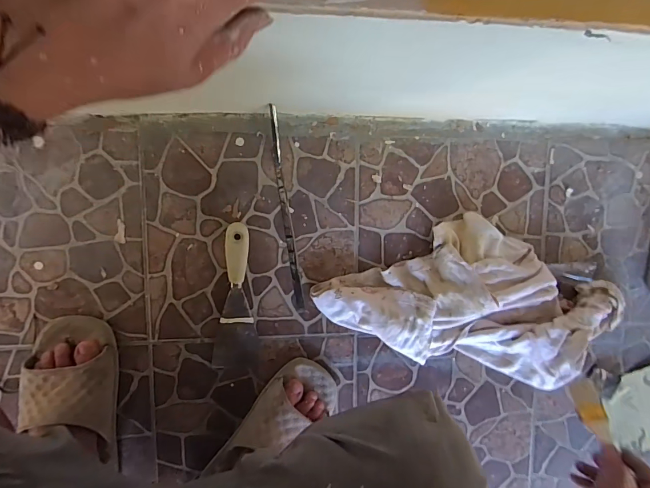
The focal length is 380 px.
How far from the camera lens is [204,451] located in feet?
1.820

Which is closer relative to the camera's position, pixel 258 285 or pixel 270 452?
pixel 270 452

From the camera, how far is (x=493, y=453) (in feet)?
2.025

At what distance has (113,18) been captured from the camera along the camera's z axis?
15.9 cm

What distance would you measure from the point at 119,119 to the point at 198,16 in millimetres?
402

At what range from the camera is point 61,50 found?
0.160 metres

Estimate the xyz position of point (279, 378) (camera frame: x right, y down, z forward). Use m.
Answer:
(-0.067, 0.195, 0.546)

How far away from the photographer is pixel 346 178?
21.46 inches

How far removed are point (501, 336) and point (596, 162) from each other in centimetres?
31.3

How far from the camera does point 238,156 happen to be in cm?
52.4

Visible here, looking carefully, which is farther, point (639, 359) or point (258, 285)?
point (639, 359)

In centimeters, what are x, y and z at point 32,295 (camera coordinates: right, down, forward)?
(-39.6, 6.9, 50.7)

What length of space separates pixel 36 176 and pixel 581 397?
0.800m

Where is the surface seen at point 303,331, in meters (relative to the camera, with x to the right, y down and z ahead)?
(-0.032, 0.131, 0.560)

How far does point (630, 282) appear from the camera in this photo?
618mm

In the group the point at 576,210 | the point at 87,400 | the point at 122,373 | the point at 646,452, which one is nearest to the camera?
the point at 87,400

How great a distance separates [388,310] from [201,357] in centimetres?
27.9

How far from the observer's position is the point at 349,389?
578 mm

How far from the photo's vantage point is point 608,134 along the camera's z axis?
57.7cm

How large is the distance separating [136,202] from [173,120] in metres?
0.123

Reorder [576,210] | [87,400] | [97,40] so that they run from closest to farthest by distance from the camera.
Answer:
[97,40] → [87,400] → [576,210]

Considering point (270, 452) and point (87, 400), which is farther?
point (87, 400)

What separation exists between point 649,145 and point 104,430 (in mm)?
907
